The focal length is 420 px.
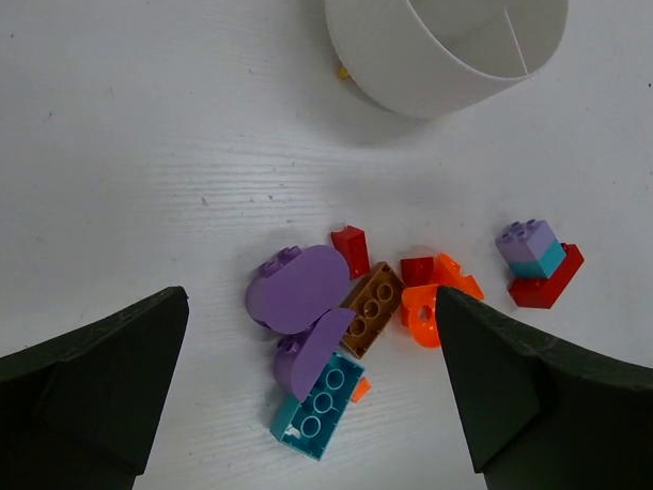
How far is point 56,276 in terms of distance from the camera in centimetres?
22.2

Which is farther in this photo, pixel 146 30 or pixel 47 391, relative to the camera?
pixel 146 30

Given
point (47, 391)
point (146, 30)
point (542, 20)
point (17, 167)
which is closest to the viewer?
point (47, 391)

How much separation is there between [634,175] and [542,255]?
219 mm

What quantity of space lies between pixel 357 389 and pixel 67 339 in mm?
213

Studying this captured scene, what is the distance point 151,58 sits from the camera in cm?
25.2

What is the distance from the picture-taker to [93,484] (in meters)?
0.091

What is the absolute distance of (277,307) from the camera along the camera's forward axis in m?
0.242

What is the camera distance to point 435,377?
325 millimetres

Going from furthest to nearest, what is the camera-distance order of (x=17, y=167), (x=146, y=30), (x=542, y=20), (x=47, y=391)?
(x=542, y=20) > (x=146, y=30) > (x=17, y=167) > (x=47, y=391)

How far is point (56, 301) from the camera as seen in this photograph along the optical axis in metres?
0.222

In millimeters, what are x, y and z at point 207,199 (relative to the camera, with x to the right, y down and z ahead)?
(-74, -28, 260)

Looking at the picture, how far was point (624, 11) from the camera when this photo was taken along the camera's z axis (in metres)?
0.475

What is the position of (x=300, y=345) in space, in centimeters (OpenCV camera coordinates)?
(-1.5, 6.0, 25.0)

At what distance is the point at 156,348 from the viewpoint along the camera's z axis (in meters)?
0.125

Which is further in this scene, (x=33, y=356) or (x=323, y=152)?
(x=323, y=152)

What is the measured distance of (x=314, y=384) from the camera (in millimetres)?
266

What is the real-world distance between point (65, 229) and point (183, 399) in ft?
0.384

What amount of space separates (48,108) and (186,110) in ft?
0.241

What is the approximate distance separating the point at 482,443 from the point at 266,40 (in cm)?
27.3

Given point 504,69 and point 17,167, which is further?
point 504,69

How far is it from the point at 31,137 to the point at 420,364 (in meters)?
0.292

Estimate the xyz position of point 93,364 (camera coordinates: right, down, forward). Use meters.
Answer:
(-0.052, 0.027, 0.092)
